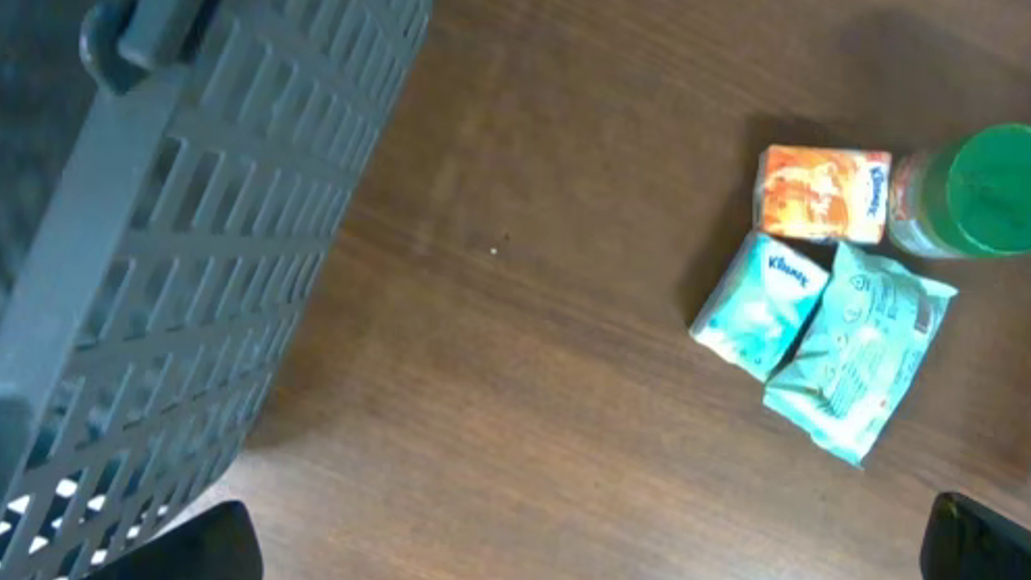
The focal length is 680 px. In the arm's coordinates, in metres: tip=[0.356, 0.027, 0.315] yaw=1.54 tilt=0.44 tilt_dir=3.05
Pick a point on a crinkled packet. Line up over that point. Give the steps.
Crinkled packet: pixel (836, 389)
Where the gripper would land: (579, 344)
Gap right in the image ~ 0.147 m
Gap up in the image ~ -0.020 m
Image right, in the arm's axes = (cos(yaw), sin(yaw)) = (cos(1.54), sin(1.54)) = (0.031, 1.000)
Image up, in the arm's axes = (-sin(yaw), cos(yaw)) = (-1.000, 0.031)
Move = gap right * image right + gap up * image up = 0.147 * (0.031, 1.000) + (-0.020) * (-1.000, 0.031) = (0.025, 0.146) m
Target = tip + move = (0.356, 0.027) + (0.025, 0.146) = (0.381, 0.173) m
Length of the move = sqrt(0.025**2 + 0.146**2) = 0.148 m
Already lined up (within 0.02 m)? 0.148 >= 0.02, so no
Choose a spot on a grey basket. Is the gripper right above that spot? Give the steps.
Grey basket: pixel (213, 161)
Where the gripper would land: (579, 344)
Gap right in the image ~ -0.116 m
Gap up in the image ~ 0.073 m
Image right, in the arm's axes = (cos(yaw), sin(yaw)) = (cos(1.54), sin(1.54)) = (0.031, 1.000)
Image up, in the arm's axes = (-sin(yaw), cos(yaw)) = (-1.000, 0.031)
Move = gap right * image right + gap up * image up = -0.116 * (0.031, 1.000) + 0.073 * (-1.000, 0.031) = (-0.077, -0.114) m
Target = tip + move = (0.356, 0.027) + (-0.077, -0.114) = (0.279, -0.087) m
Length of the move = sqrt((-0.077)**2 + (-0.114)**2) = 0.138 m
Lined up (within 0.02 m)? 0.138 >= 0.02, so no
